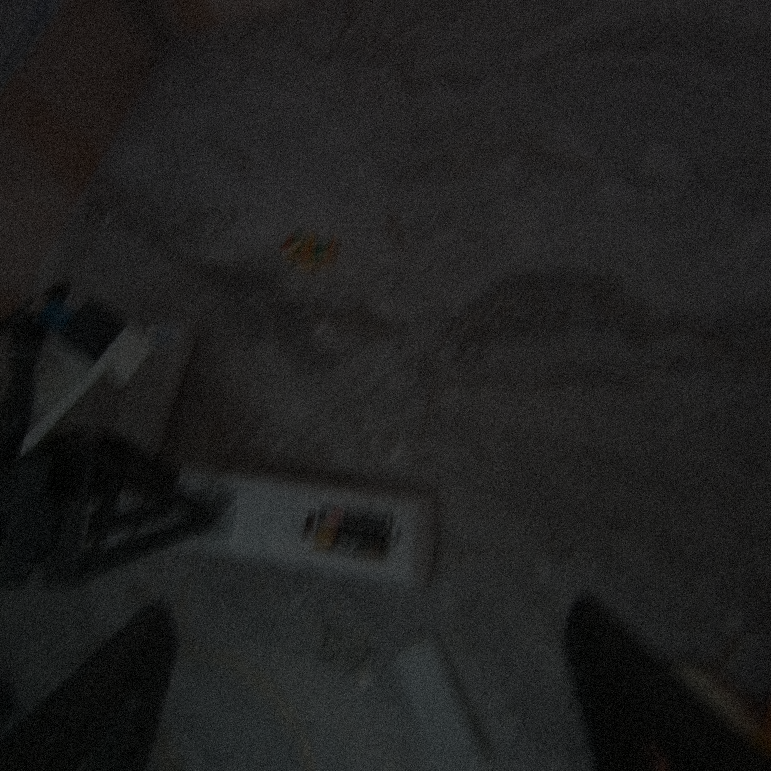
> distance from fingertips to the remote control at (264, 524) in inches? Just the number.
8.0
